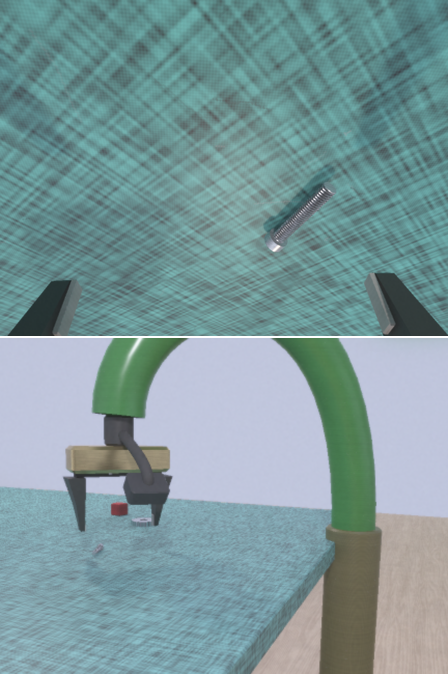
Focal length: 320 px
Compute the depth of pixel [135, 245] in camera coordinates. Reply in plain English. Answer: Pixel [135, 245] has a depth from the camera of 0.150 m.
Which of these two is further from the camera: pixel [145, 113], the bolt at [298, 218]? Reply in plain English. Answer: Comparing how far pixel [145, 113] and the bolt at [298, 218] are from the camera, the farther is the bolt at [298, 218].
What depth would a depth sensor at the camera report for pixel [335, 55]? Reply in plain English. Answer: Measured from the camera, pixel [335, 55] is 0.092 m away.
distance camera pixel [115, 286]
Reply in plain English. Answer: The depth of pixel [115, 286] is 0.174 m.
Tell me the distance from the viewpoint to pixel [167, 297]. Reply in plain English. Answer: Pixel [167, 297] lies at roughly 0.183 m from the camera.
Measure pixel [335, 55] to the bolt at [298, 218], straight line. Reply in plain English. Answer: The real-world distance between pixel [335, 55] and the bolt at [298, 218] is approximately 0.065 m.
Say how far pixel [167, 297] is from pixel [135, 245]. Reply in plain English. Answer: The real-world distance between pixel [167, 297] and pixel [135, 245] is approximately 0.050 m.
